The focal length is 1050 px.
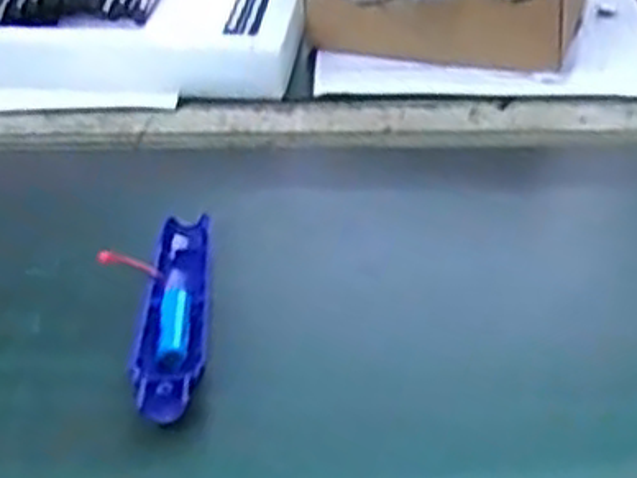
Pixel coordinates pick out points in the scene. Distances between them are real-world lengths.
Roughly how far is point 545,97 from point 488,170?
0.089 metres

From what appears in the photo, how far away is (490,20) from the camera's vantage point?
78.3cm

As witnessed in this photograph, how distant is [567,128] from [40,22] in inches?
16.79

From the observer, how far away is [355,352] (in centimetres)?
59.9

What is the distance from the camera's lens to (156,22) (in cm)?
85.6

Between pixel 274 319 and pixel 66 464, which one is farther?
pixel 274 319

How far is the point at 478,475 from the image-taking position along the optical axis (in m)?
0.555

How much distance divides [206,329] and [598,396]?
22.3cm

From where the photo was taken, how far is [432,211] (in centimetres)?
70.1

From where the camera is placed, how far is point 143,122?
0.777m

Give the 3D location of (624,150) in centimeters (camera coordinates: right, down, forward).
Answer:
(22.0, -6.4, 75.6)

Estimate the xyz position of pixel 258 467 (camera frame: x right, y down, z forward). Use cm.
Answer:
(-3.1, 11.8, 54.6)

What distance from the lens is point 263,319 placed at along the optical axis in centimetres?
60.2

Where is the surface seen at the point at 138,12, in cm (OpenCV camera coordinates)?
(-14.8, -18.7, 85.8)

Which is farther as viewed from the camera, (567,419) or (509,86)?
(509,86)

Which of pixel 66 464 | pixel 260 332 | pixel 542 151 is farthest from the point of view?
pixel 542 151

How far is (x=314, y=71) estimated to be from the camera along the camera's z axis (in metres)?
0.811

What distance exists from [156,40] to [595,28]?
36.1 cm

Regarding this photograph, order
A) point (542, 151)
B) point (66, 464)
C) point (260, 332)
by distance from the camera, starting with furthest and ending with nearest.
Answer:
point (542, 151), point (260, 332), point (66, 464)

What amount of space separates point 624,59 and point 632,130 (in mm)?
82

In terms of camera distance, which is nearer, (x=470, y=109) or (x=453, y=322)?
(x=453, y=322)

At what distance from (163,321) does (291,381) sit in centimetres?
8.2

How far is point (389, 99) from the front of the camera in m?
0.800
